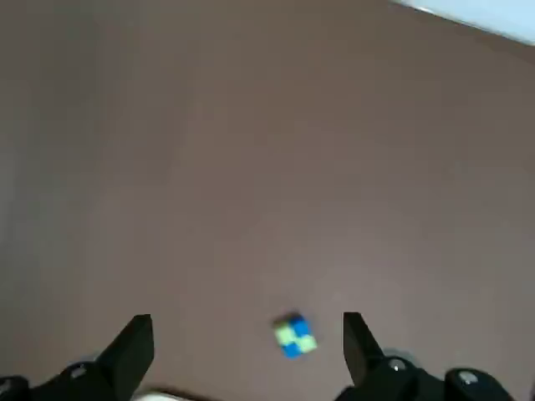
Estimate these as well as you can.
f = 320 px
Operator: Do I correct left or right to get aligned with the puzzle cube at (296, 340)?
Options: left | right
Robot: right
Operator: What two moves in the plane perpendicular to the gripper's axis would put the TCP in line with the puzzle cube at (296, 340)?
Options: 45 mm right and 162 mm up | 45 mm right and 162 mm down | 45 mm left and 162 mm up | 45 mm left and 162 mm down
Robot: 45 mm right and 162 mm down
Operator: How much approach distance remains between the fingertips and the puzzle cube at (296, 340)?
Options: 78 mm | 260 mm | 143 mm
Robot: 260 mm
